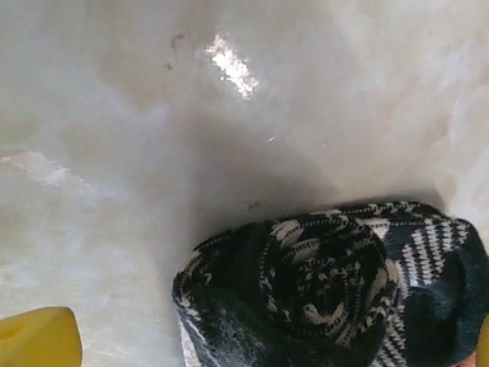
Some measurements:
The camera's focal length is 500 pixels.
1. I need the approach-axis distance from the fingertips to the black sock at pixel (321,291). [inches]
approx. 1.1 inches
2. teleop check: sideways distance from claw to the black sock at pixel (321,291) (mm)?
11 millimetres to the right
